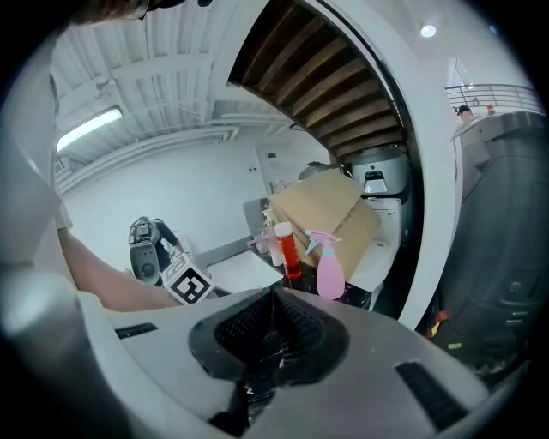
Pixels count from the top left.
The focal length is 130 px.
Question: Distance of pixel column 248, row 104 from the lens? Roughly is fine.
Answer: Approx. 1.8 m.

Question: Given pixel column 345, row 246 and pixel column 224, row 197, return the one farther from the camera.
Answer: Pixel column 224, row 197.

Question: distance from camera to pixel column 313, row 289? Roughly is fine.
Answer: Approx. 0.4 m.

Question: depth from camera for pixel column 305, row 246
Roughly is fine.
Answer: Approx. 0.5 m.

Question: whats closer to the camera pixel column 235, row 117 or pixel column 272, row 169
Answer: Pixel column 235, row 117.

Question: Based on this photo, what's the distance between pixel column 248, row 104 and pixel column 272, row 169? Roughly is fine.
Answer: Approx. 1.6 m.

